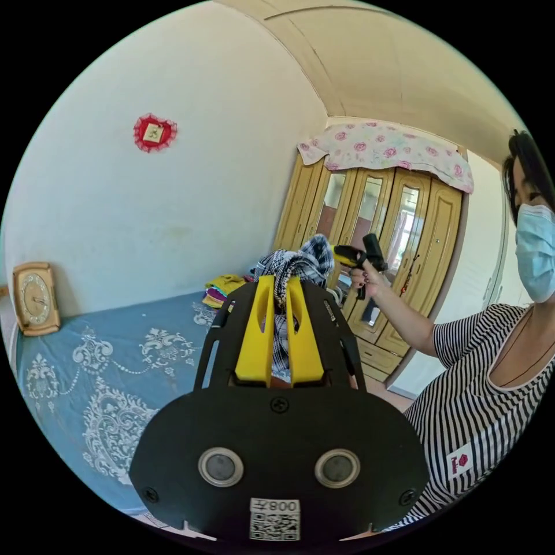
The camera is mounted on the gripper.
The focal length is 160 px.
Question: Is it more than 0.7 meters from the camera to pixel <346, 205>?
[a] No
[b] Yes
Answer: [b]

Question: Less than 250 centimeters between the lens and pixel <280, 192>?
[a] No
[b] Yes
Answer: [b]

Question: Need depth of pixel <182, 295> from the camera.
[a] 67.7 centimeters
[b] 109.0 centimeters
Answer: [b]

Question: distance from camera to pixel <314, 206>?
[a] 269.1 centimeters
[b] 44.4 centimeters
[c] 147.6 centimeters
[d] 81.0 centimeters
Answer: [c]

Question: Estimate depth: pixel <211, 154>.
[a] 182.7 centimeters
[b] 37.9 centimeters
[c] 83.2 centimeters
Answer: [c]

